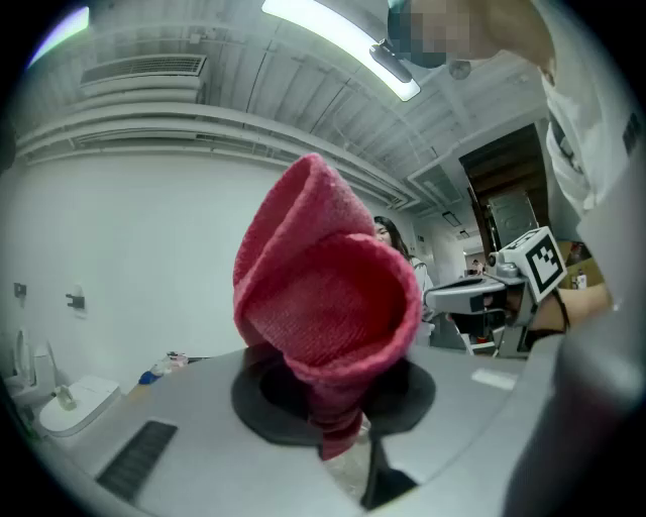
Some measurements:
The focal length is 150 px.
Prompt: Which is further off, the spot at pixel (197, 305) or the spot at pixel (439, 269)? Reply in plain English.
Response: Checking the spot at pixel (197, 305) against the spot at pixel (439, 269), the farther from the camera turns out to be the spot at pixel (439, 269).

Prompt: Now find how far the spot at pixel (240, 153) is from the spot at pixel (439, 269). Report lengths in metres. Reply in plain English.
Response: The straight-line distance between the spot at pixel (439, 269) and the spot at pixel (240, 153) is 4.55 m.

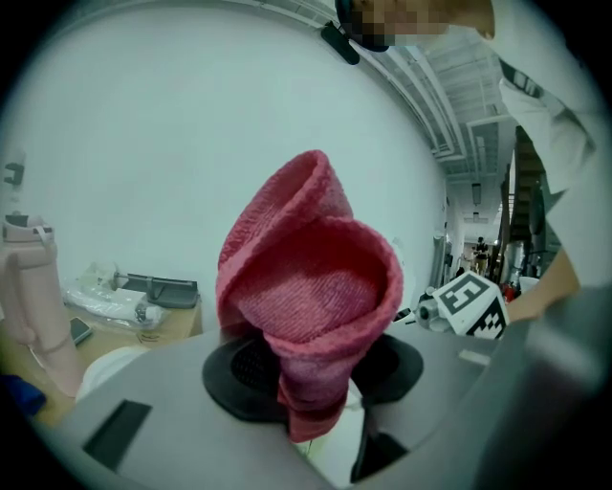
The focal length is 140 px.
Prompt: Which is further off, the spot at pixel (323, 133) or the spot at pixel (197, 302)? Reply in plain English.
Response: Checking the spot at pixel (323, 133) against the spot at pixel (197, 302), the farther from the camera turns out to be the spot at pixel (323, 133).

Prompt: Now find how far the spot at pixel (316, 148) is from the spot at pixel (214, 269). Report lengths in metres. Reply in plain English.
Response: The straight-line distance between the spot at pixel (214, 269) and the spot at pixel (316, 148) is 0.75 m.

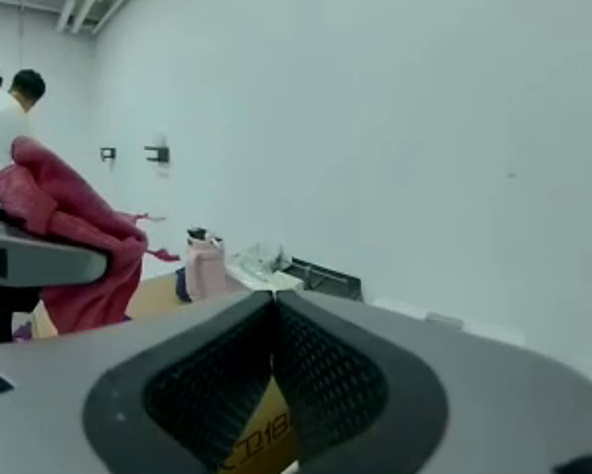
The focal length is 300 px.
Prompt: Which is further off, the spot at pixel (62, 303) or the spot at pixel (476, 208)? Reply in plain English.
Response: Checking the spot at pixel (62, 303) against the spot at pixel (476, 208), the farther from the camera turns out to be the spot at pixel (476, 208).

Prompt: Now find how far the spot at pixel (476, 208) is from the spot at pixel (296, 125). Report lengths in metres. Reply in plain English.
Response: The straight-line distance between the spot at pixel (296, 125) and the spot at pixel (476, 208) is 0.65 m.

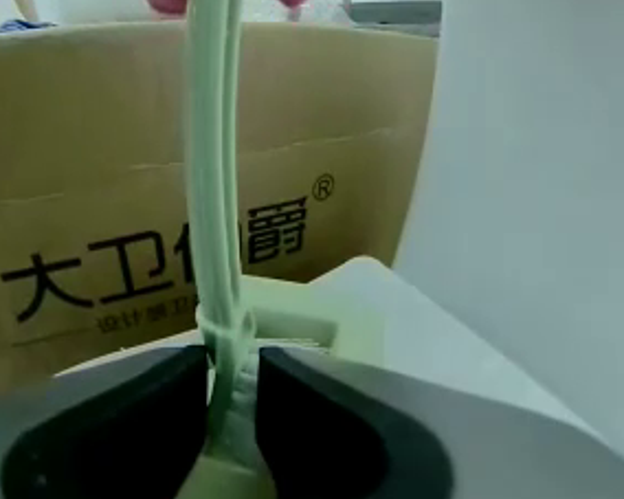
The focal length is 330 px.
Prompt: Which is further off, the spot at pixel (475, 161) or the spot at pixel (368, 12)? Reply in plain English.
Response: Checking the spot at pixel (475, 161) against the spot at pixel (368, 12), the farther from the camera turns out to be the spot at pixel (368, 12).

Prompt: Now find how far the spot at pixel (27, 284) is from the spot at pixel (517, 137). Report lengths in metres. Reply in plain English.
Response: The straight-line distance between the spot at pixel (517, 137) and the spot at pixel (27, 284) is 0.44 m.

